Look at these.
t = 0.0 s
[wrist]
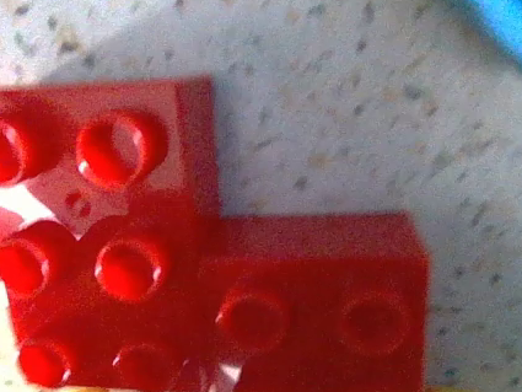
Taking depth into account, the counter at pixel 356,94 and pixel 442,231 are 1 inch apart.
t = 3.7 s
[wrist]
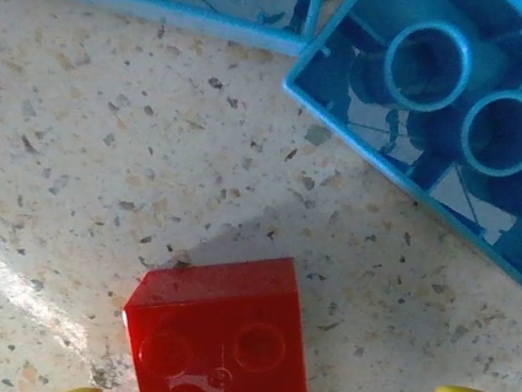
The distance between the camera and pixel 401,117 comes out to 4 inches.
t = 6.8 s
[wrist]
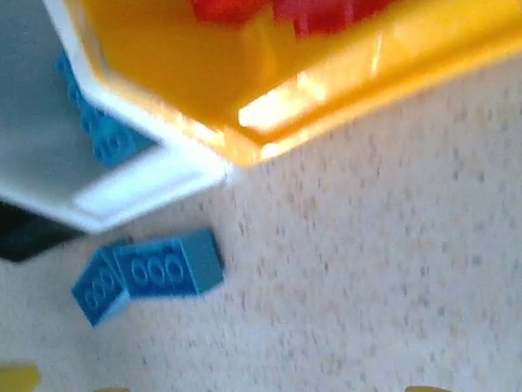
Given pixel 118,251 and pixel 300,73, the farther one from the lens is pixel 118,251.
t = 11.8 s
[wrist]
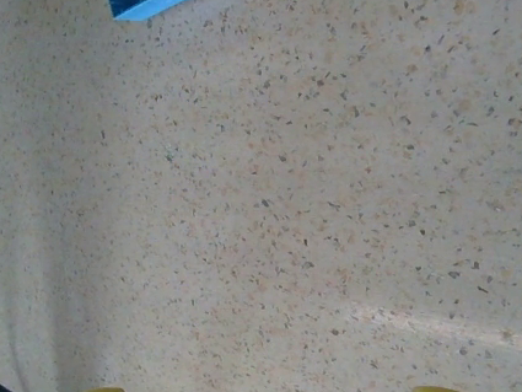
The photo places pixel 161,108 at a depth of 11 inches.
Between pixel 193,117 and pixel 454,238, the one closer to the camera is pixel 454,238.
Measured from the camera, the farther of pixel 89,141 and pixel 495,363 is pixel 89,141.
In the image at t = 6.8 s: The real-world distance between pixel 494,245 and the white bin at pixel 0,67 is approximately 9 inches.
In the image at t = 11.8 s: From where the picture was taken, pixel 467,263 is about 7 inches away.
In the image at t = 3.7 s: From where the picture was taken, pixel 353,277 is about 4 inches away.
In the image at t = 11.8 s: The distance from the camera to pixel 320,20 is 8 inches.
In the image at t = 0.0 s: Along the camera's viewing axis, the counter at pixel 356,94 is 3 inches out.
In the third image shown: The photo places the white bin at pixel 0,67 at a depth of 9 inches.
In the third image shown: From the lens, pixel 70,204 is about 10 inches away.
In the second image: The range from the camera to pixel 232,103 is 4 inches.
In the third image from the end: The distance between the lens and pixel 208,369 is 3 inches.
